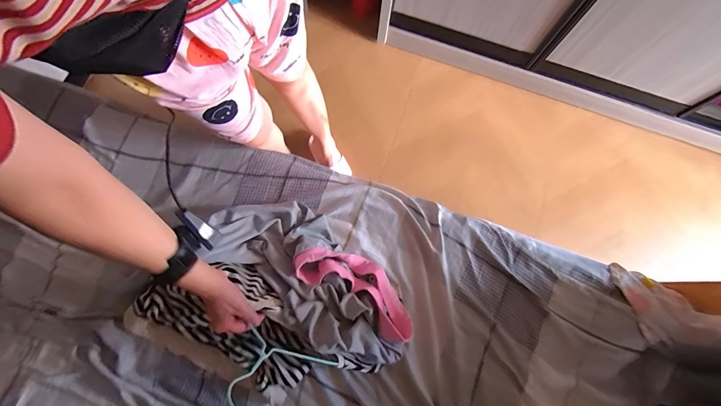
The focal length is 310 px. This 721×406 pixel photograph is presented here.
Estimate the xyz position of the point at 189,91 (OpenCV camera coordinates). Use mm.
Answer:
(-271, -176, 492)

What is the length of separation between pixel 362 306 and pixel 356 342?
65mm

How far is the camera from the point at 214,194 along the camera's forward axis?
2.335 feet

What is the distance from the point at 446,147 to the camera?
1.373 m

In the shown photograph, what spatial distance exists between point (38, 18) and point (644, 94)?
5.251 ft

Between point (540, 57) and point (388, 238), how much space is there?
101.9 centimetres

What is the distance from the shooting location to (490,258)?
691 mm

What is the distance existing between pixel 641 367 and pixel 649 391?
0.043 meters

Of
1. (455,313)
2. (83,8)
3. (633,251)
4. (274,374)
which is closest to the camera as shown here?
(83,8)

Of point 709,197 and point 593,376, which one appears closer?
point 593,376

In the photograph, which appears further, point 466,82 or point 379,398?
point 466,82

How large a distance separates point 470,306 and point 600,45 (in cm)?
117.9

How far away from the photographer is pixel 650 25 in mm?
1039

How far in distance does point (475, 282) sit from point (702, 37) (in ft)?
3.718

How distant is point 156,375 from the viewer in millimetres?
622

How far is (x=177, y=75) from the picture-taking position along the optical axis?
0.477 metres

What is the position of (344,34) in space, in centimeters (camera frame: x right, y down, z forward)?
(-6.9, -70.3, 129.8)

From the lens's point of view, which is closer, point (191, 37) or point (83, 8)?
point (83, 8)

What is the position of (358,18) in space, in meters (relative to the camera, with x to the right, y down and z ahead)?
(-0.008, -0.777, 1.315)

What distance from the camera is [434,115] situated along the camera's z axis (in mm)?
1380

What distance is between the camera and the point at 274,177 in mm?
733

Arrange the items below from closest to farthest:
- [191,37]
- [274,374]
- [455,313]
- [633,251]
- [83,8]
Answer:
[83,8]
[191,37]
[274,374]
[455,313]
[633,251]

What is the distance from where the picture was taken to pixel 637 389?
618 millimetres
